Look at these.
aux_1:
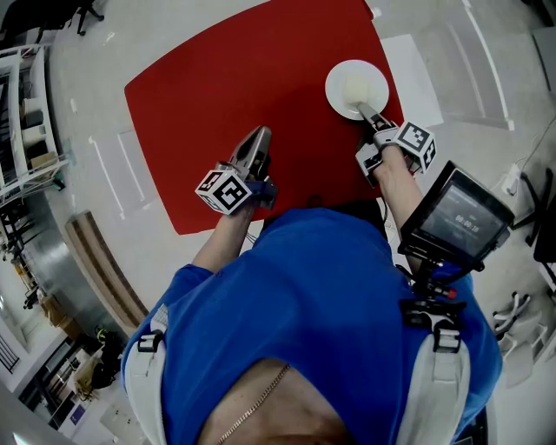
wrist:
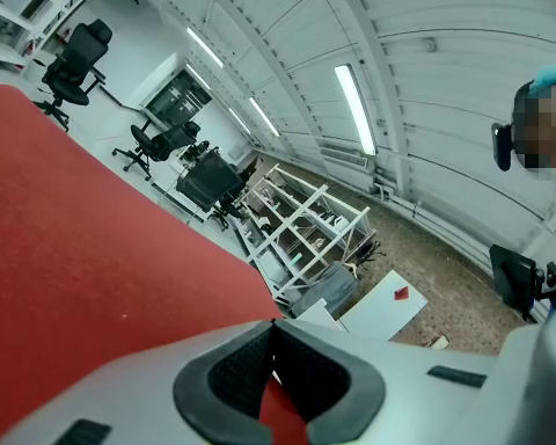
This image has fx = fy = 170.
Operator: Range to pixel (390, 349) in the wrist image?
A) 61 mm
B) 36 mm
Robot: A)
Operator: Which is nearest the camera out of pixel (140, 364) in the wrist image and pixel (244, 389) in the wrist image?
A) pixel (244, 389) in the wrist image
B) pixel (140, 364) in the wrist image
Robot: B)
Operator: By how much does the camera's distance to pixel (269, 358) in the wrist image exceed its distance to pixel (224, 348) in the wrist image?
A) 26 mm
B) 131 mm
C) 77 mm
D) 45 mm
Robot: A)
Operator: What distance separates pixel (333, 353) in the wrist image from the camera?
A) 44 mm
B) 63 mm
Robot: B)
